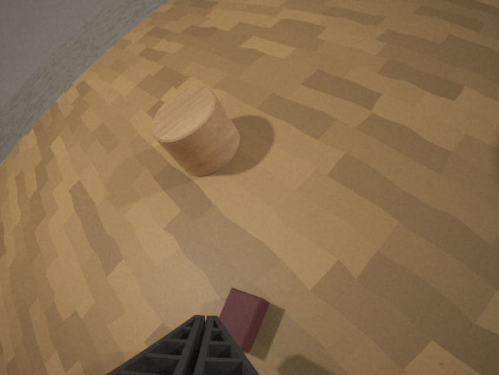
How far left or right, up or down, and forward or back must the fingertips move to reach the spot at pixel column 178, row 23, in mm? Use signs: + is right and down and forward.
[-77, -301, +321]

How far from the tips of my gripper is the block, in mm?
30

need to line up on the cylinder, how much each way
(Unit: mm) Count right and down as positive.
[-13, -98]

The spot at pixel column 51, row 216, relative to the gripper: left side or right side?
left

How far are the tips of the gripper jaws from the spot at pixel column 395, row 293, in mm?
99

In the camera on the hand, the spot at pixel column 51, row 216 is how much up or down from the gripper center line, in mm? Positive means down.
-23

